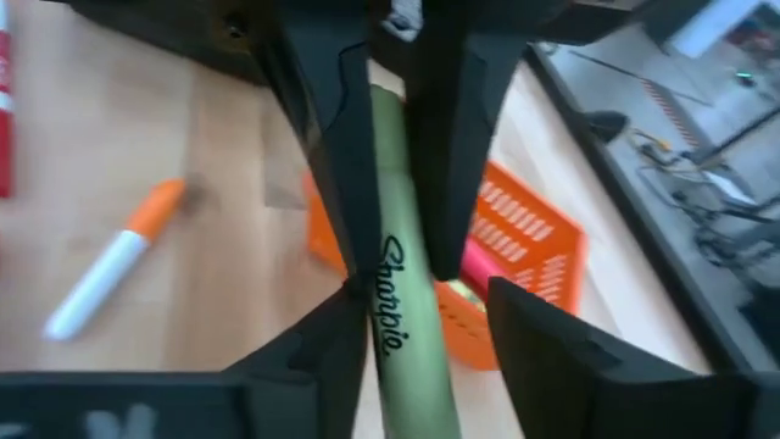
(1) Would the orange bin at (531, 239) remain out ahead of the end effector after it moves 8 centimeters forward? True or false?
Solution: true
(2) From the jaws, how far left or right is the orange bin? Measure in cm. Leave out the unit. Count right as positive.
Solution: 8.5
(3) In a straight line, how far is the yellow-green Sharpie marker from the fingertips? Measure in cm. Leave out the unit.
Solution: 2.9
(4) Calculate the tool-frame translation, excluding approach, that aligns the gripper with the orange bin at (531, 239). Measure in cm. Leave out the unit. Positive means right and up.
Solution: [8.5, -5.0]
